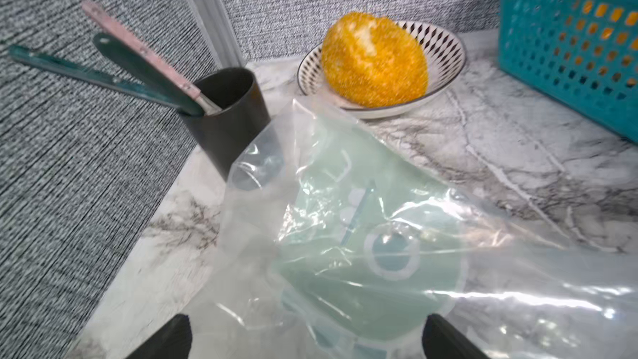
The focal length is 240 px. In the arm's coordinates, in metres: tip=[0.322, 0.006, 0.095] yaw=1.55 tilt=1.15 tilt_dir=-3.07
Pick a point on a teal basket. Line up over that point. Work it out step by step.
Teal basket: at (570, 14)
Where the gripper would land: (328, 353)
Error right in the image ≈ 0.236 m
Error up in the image ≈ 0.223 m
Image right, in the arm's axes = (cos(yaw), sin(yaw)) = (cos(1.55), sin(1.55)) = (0.021, 1.000)
Image up, in the arm's axes = (-sin(yaw), cos(yaw)) = (-1.000, 0.021)
Move = error right · image right + error up · image up = 0.236 · (0.021, 1.000) + 0.223 · (-1.000, 0.021) = (-0.218, 0.241) m
Goal = tip + move = (0.322, 0.006) + (-0.218, 0.241) = (0.104, 0.247) m
Length of the move = √((-0.218)² + 0.241²) = 0.325 m
Lined up before moving (within 0.02 m)? 0.325 ≥ 0.02, so no
